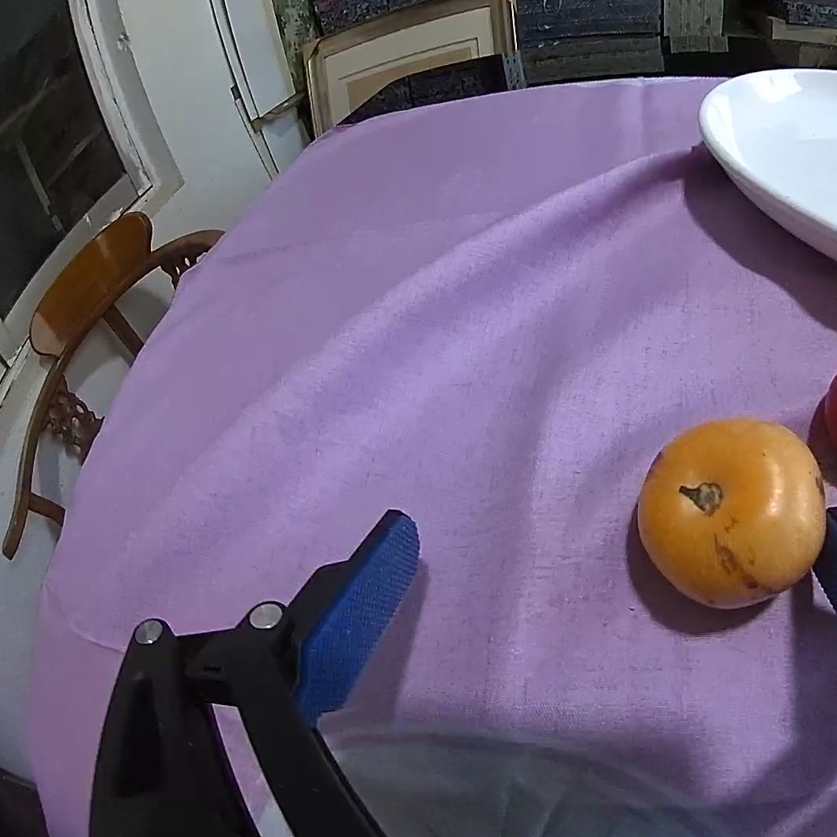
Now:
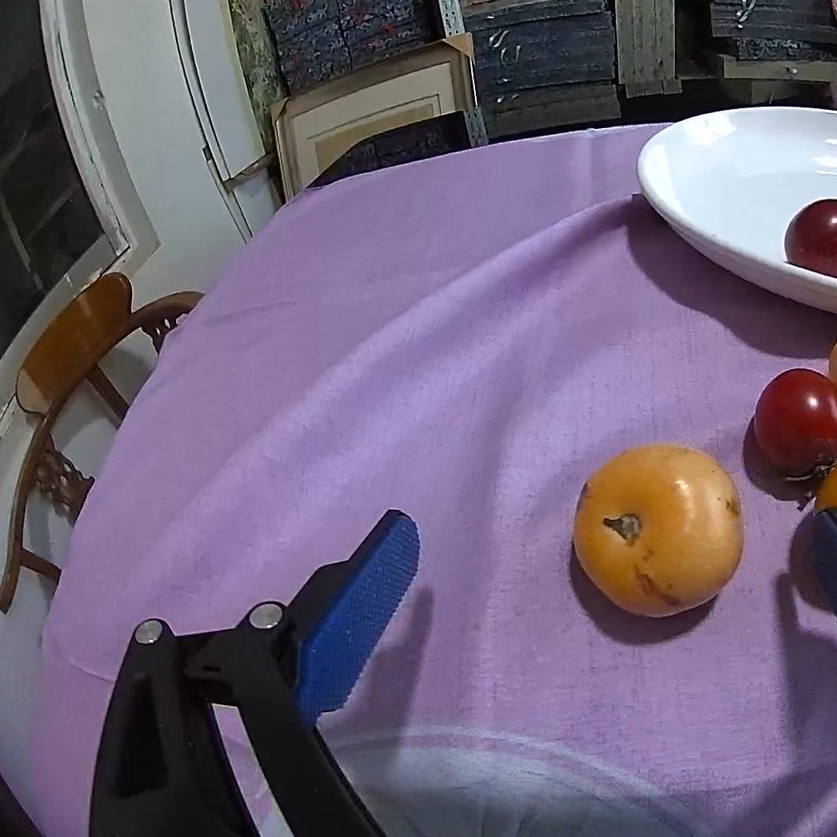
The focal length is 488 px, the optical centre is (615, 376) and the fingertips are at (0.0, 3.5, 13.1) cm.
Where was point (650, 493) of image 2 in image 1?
[733, 460]
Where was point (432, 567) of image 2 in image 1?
[461, 548]
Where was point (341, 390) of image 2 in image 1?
[366, 340]
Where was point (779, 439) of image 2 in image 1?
out of view
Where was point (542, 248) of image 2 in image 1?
[596, 195]
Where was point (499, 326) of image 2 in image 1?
[543, 276]
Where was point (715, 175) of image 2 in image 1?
[780, 134]
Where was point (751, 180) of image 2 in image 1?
[816, 144]
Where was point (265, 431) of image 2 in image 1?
[280, 385]
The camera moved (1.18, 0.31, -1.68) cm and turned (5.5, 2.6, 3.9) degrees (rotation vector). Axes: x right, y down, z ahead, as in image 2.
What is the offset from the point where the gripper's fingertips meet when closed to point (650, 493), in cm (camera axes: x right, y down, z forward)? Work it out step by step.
In image 1: (733, 460)
Lens distortion: small
Corrected for the turn = (733, 460) rotated by (-5.5, -2.6, -3.9) degrees = (719, 500)
Shift in x = 719 − 650 = 69 px
Pixels from centre = 719 − 615 = 104 px
Depth = (focal length × move right − pixels from centre × move ahead) ÷ shift = (488 × 1.18 − 104 × (-1.68)) ÷ 69 = (575.84 − (-174.72)) ÷ 69 = 750.56 ÷ 69 = 10.9 cm
Right of the camera = (x − centre x) × depth ÷ focal length = (650 − 615) × 10.9 ÷ 488 = 0.8 cm
Down from the camera = (y − centre y) × depth ÷ focal length = (493 − 376) × 10.9 ÷ 488 = 2.6 cm
From the fingertips = (right, down, depth) − fingertips = (0.8, 2.6, 10.9) − (0.0, 3.5, 13.1) = (0.8, -0.9, -2.2) cm
Is that point where the fingertips would close? maybe
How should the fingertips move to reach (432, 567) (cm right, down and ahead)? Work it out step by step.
In image 1: (461, 548)
Lens distortion: too large to triangulate
Depth ≈ 14.0 cm
Right of the camera ≈ -5.9 cm
Down from the camera ≈ 6.1 cm
From the fingertips = (right, down, depth) − fingertips = (-5.9, 6.1, 14.0) − (0.0, 3.5, 13.1) = (-5.9, 2.6, 0.9) cm
Is that point where the fingertips would close? no
